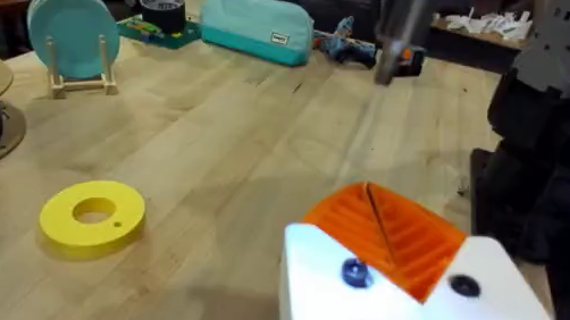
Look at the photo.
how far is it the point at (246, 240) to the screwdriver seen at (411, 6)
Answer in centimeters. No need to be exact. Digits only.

32

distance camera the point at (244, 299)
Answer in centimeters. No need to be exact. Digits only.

33

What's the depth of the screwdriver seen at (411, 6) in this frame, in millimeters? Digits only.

91

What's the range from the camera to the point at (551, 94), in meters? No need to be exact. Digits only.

0.40

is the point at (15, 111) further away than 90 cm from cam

No.

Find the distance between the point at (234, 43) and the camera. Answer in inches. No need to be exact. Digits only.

31

